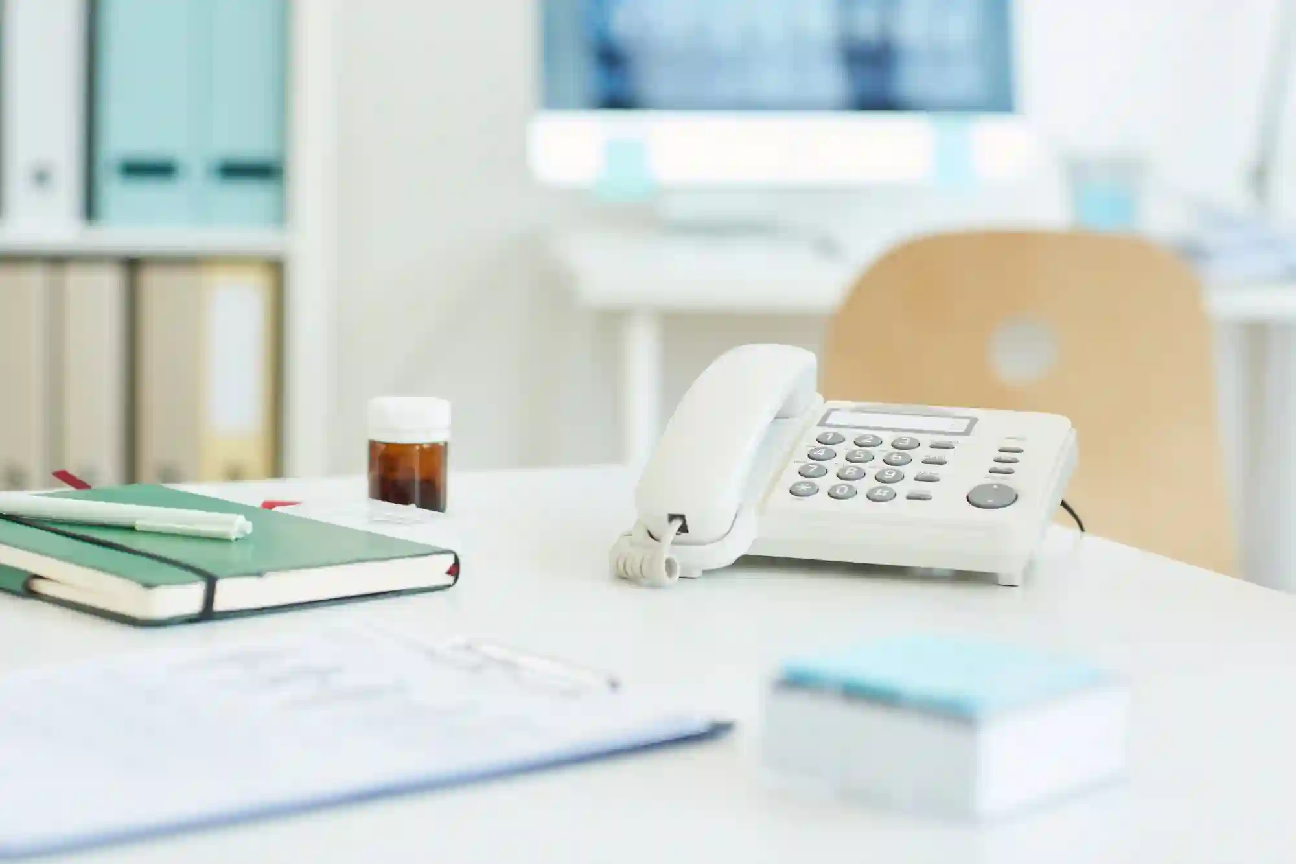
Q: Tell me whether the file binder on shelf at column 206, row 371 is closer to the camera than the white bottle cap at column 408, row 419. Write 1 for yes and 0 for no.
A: 0
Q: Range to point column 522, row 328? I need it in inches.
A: Somewhere near 119.6 in.
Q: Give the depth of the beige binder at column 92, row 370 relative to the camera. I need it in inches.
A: The beige binder at column 92, row 370 sits about 100.5 in away.
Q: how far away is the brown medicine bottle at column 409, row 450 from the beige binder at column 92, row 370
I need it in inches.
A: Just about 43.1 in.
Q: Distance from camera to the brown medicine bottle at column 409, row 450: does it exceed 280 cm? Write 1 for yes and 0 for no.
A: 0
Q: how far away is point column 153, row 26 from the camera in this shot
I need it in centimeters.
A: Estimated at 255.0 cm.
